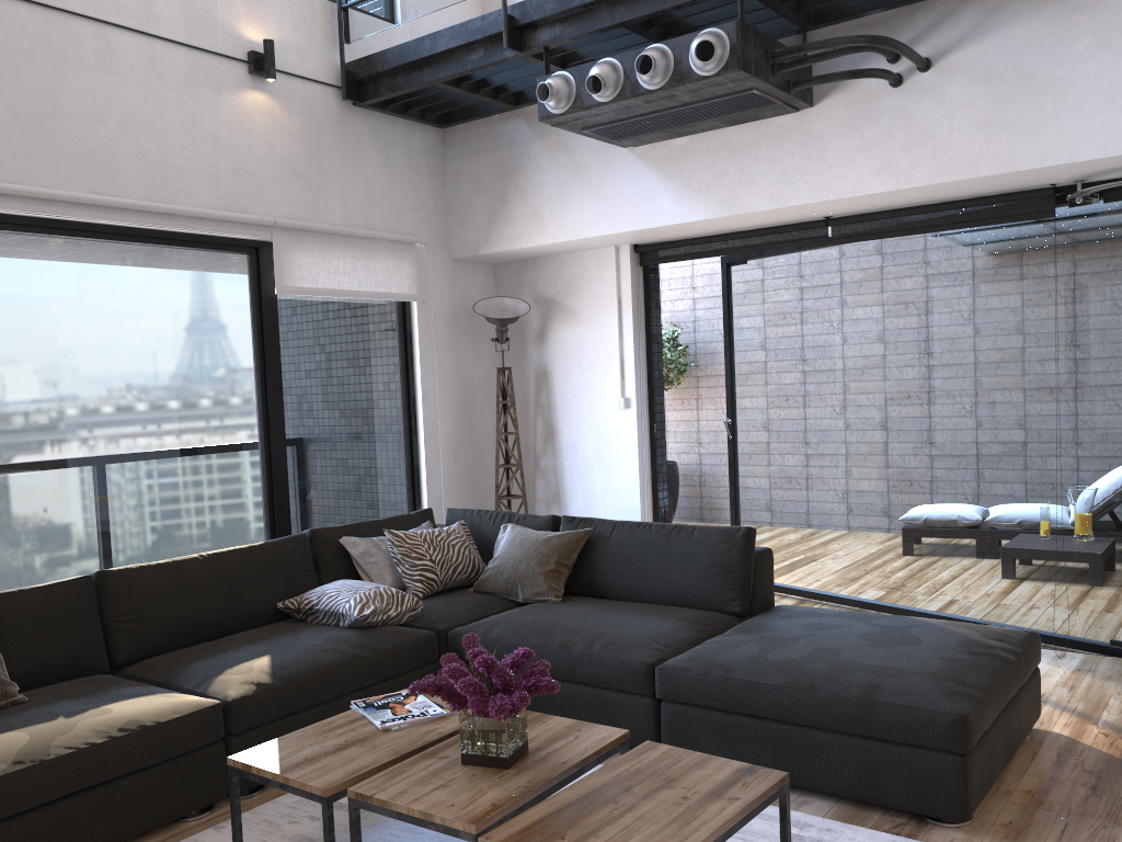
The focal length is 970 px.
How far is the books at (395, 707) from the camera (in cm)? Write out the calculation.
Opposite edges: (351, 703), (450, 712)
Real span ≈ 29.7 cm
Span in pixels = √((450 − 351)² + (712 − 703)²) = 99 px
Depth = focal length × real span / span in pixels = 970 × 29.7 / 99 = 291.0 cm
